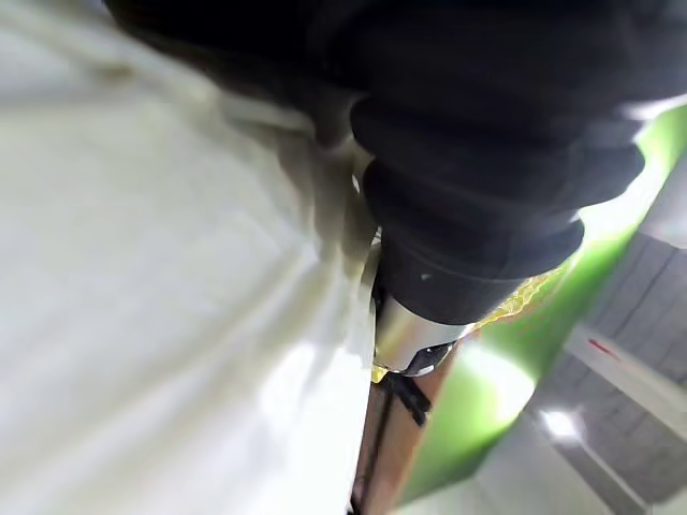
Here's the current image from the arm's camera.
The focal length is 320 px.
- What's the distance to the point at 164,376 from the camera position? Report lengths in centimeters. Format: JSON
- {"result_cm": 11.8}
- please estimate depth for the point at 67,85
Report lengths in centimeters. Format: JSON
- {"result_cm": 11.1}
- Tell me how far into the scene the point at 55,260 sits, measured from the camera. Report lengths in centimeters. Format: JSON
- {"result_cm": 10.5}
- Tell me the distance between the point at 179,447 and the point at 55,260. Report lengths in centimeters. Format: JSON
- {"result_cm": 7.5}
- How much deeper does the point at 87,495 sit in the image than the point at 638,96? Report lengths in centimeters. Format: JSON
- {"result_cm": 2.1}
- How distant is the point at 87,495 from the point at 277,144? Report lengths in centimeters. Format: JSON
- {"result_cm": 14.7}
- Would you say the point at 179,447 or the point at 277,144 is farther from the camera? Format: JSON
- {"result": "point at 277,144"}
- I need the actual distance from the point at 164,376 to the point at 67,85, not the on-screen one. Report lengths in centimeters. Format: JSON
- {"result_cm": 10.7}
